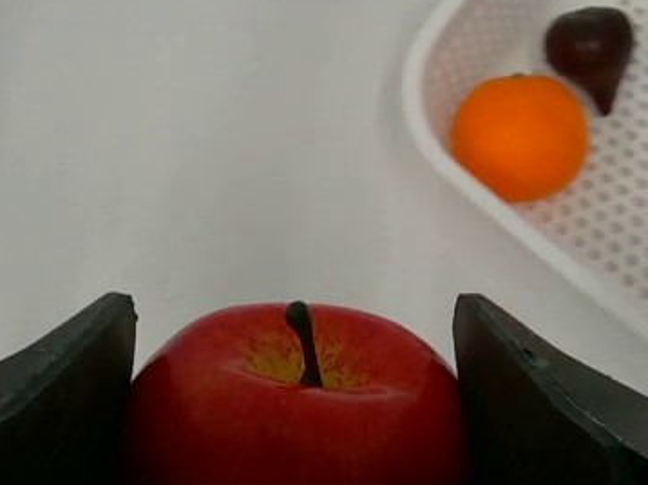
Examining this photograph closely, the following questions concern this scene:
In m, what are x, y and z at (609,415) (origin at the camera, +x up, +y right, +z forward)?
(-0.021, 0.034, 0.087)

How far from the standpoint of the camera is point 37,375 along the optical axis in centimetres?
9.6

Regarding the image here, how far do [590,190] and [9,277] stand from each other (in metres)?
0.396

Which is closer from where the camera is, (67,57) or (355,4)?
(355,4)

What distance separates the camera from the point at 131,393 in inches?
5.39

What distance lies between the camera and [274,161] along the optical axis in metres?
0.486

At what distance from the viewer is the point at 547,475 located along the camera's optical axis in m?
0.093

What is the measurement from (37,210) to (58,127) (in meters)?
0.066

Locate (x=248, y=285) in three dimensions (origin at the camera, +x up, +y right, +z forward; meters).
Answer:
(-0.027, -0.049, 0.464)

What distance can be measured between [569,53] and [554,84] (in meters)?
0.040

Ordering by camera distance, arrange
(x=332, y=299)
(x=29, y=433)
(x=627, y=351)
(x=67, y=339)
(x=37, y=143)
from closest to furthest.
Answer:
(x=29, y=433)
(x=67, y=339)
(x=627, y=351)
(x=332, y=299)
(x=37, y=143)

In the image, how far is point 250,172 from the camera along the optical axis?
0.486m

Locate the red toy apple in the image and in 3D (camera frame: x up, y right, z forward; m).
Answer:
(292, 478), at (-0.039, -0.005, 0.118)

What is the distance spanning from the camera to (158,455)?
0.408 feet

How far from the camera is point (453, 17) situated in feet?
1.301

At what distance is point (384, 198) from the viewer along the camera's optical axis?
462 millimetres

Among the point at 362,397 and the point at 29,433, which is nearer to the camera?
the point at 29,433

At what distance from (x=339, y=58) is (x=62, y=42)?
22.6 cm
